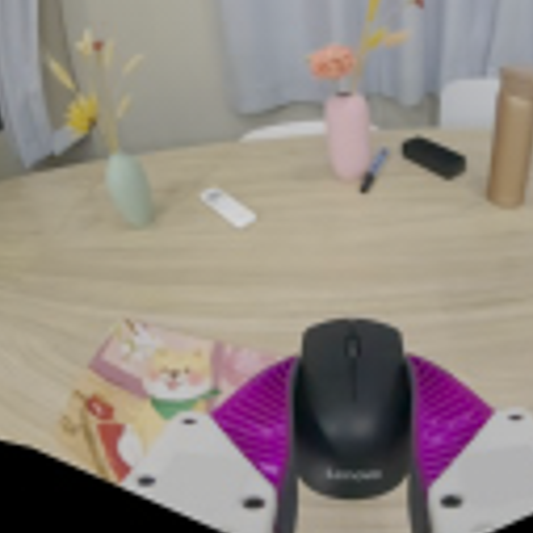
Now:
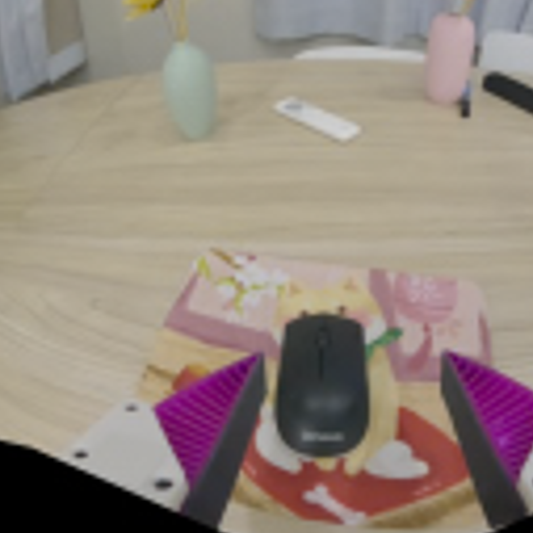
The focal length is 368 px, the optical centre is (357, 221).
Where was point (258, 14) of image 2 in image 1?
[229, 89]
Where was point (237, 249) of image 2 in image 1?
[140, 320]
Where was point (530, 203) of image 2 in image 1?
[389, 281]
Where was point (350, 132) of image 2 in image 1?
[246, 220]
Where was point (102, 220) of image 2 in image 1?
[68, 290]
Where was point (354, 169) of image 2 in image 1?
[239, 255]
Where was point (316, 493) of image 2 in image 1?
hidden
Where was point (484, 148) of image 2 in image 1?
[368, 225]
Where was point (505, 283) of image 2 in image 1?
hidden
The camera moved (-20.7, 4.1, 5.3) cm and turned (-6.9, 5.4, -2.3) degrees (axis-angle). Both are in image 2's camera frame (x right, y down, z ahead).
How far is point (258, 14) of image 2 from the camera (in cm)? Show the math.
In image 1: (229, 89)
Lens distortion: too large to triangulate
Estimated depth: about 95.9 cm
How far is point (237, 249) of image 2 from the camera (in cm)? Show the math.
In image 1: (140, 320)
Lens distortion: too large to triangulate
Estimated depth: about 32.6 cm
